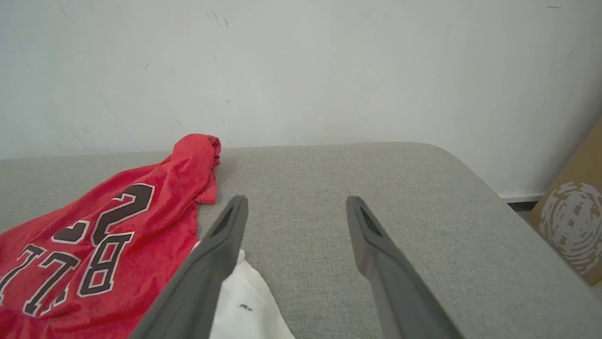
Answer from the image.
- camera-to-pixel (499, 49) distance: 0.515 meters.
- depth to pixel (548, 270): 0.246 meters.
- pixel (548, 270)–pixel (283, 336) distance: 0.287 meters.
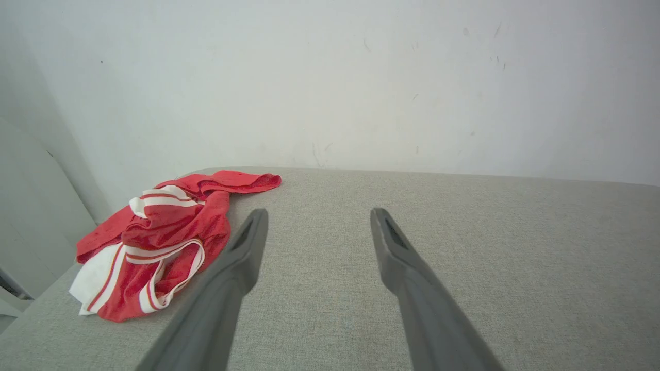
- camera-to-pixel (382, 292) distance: 0.259 meters.
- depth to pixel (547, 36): 0.493 meters.
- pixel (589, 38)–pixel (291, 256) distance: 0.731 meters.
